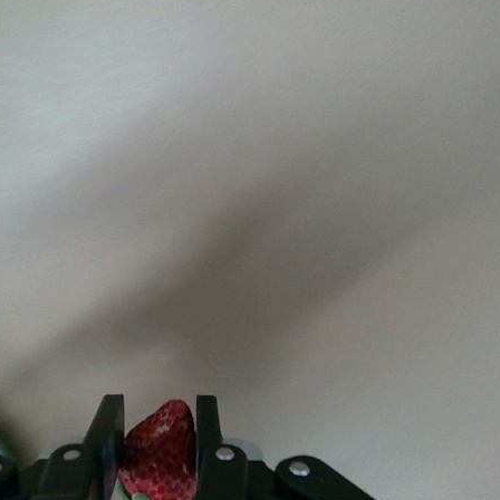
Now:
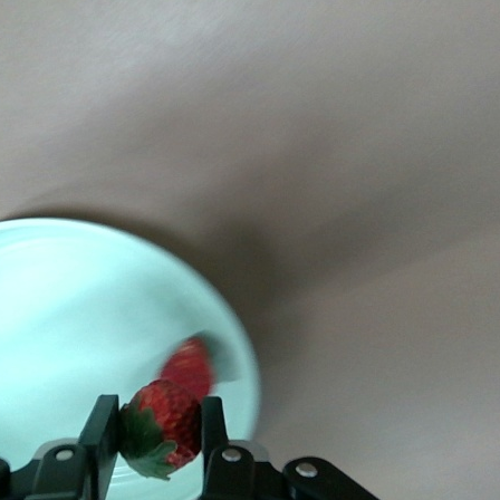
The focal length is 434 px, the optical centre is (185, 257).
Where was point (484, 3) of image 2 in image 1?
[151, 148]
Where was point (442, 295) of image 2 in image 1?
[197, 388]
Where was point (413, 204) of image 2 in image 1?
[144, 313]
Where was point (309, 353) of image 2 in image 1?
hidden
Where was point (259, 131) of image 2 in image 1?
out of view
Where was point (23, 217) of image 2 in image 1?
out of view
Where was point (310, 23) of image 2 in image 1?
[7, 174]
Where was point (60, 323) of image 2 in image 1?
out of view
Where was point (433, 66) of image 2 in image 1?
[125, 198]
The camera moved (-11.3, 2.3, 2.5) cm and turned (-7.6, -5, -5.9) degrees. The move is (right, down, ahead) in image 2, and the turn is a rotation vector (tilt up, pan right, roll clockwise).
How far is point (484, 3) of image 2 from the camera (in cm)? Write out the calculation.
Same point in image 1: (151, 148)
Lens distortion: small
Corrected for the turn = (151, 148) rotated by (7.6, 5, 5.9) degrees = (203, 84)
Shift in x = 203 − 484 = -281 px
Pixels from centre = 203 − 185 = 18 px
Depth = (focal length × move right − pixels from centre × move ahead) / shift = (434 × (-11.3) − 18 × 2.5) / (-281) = (-4904.2 − 45) / (-281) = -4949.2 / (-281) = 17.6 cm
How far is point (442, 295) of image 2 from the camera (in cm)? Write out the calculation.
Same point in image 1: (197, 388)
Lens distortion: small
Corrected for the turn = (197, 388) rotated by (7.6, 5, 5.9) degrees = (224, 330)
Shift in x = 224 − 442 = -218 px
Pixels from centre = 224 − 185 = 39 px
Depth = (focal length × move right − pixels from centre × move ahead) / shift = (434 × (-11.3) − 39 × 2.5) / (-218) = (-4904.2 − 97.5) / (-218) = -5001.7 / (-218) = 22.9 cm
